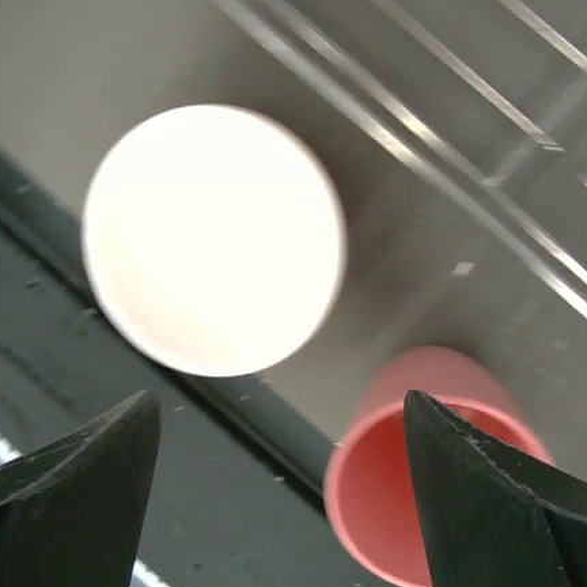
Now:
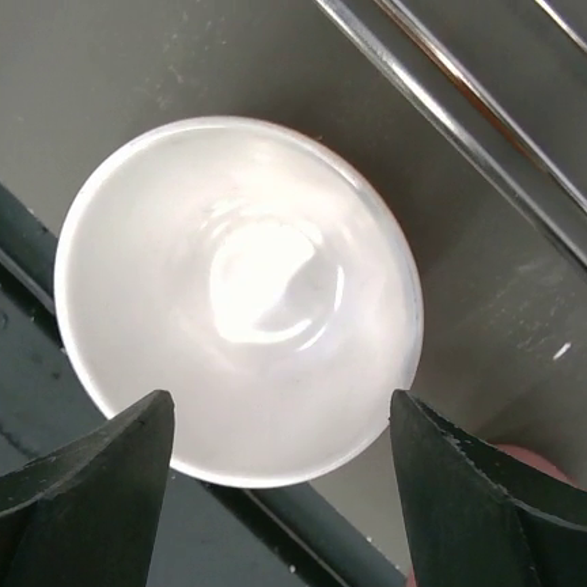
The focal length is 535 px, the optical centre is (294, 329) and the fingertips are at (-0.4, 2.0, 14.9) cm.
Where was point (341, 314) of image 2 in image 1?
[292, 248]
